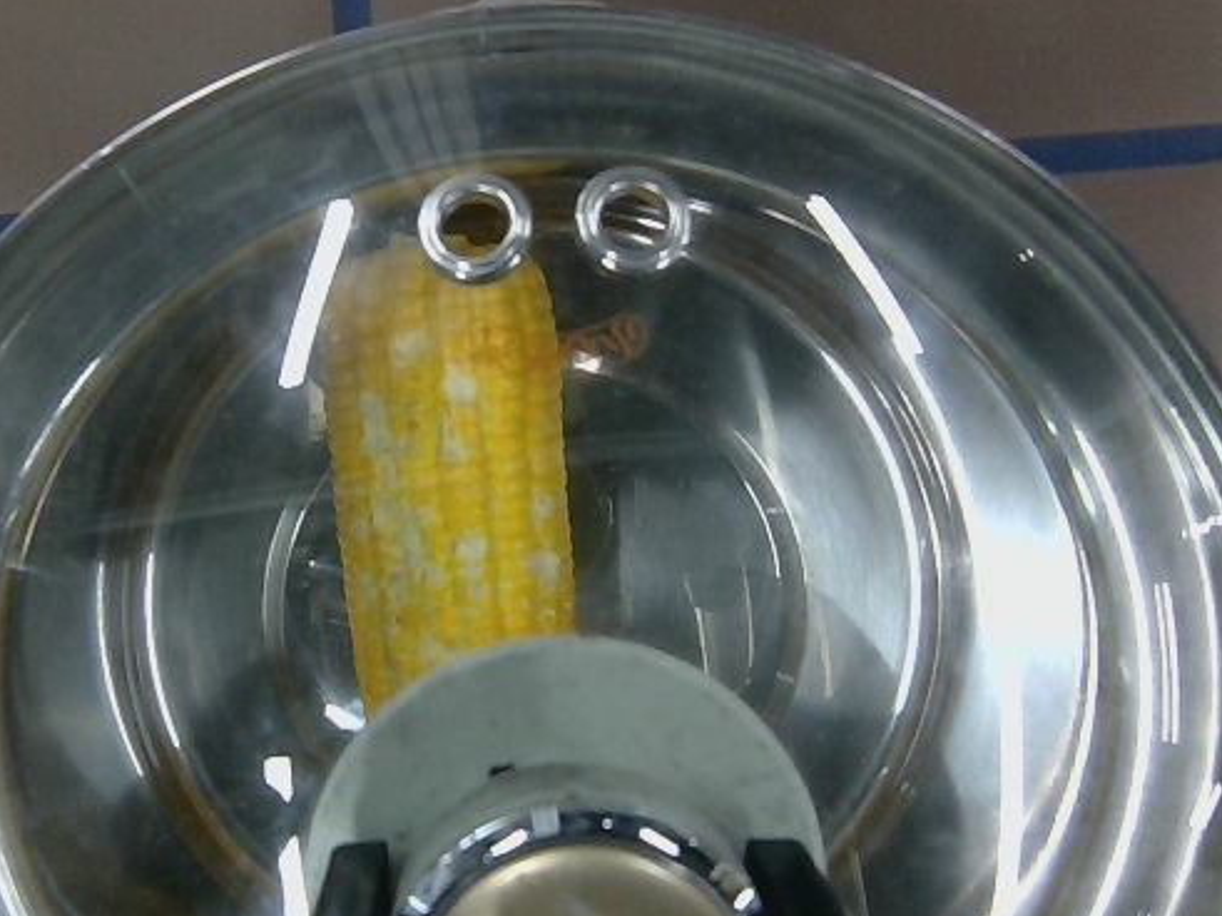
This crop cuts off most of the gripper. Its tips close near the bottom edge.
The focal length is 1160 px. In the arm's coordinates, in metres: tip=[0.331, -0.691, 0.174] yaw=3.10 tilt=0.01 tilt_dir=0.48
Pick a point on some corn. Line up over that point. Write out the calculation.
Corn: at (444, 426)
Spot straight below the gripper: (565, 904)
Error right in the picture ≈ -0.019 m
Error up in the picture ≈ 0.061 m
Picture right, in the arm's axes = (cos(yaw), sin(yaw)) = (cos(3.10), sin(3.10)) = (-0.999, 0.042)
Picture up, in the arm's axes = (-sin(yaw), cos(yaw)) = (-0.042, -0.999)
Move = error right × picture right + error up × picture up = -0.019 × (-0.999, 0.042) + 0.061 × (-0.042, -0.999) = (0.016, -0.062) m
Goal = tip + move = (0.331, -0.691) + (0.016, -0.062) = (0.347, -0.753) m
Length of the move = √(0.016² + (-0.062)²) = 0.064 m
Lined up already (within 0.02 m)? 0.064 ≥ 0.02, so no
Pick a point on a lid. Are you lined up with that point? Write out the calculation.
Lid: at (914, 476)
Spot straight below the gripper: (565, 904)
Error right in the picture ≈ 0.081 m
Error up in the picture ≈ 0.046 m
Picture right, in the arm's axes = (cos(yaw), sin(yaw)) = (cos(3.10), sin(3.10)) = (-0.999, 0.042)
Picture up, in the arm's axes = (-sin(yaw), cos(yaw)) = (-0.042, -0.999)
Move = error right × picture right + error up × picture up = 0.081 × (-0.999, 0.042) + 0.046 × (-0.042, -0.999) = (-0.083, -0.043) m
Goal = tip + move = (0.331, -0.691) + (-0.083, -0.043) = (0.248, -0.734) m
Length of the move = √((-0.083)² + (-0.043)²) = 0.093 m
Lined up (within 0.02 m)? 0.093 ≥ 0.02, so no
